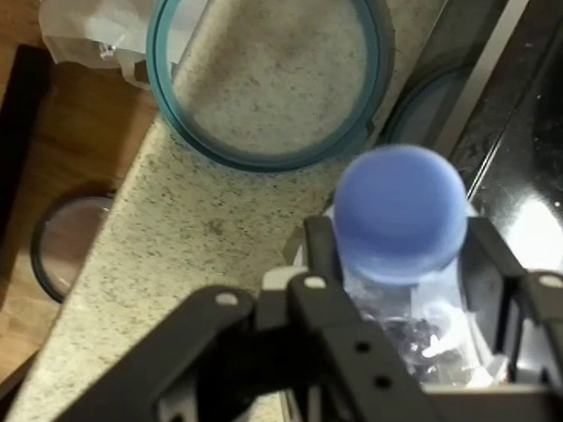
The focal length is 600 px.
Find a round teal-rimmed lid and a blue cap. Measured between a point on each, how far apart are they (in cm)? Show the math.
Round teal-rimmed lid: pixel (270, 88), depth: about 66.7 cm
Blue cap: pixel (400, 198), depth: about 15.0 cm
Difference across the image: about 13.9 cm
Depth difference = 66.7 - 15.0 = 51.7 cm
Total distance = sqrt(difference across the image^2 + depth difference^2) = sqrt(13.9^2 + 51.7^2) = 53.5 cm
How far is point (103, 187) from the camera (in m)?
1.526
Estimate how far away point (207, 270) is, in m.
0.671
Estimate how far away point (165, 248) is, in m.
0.666
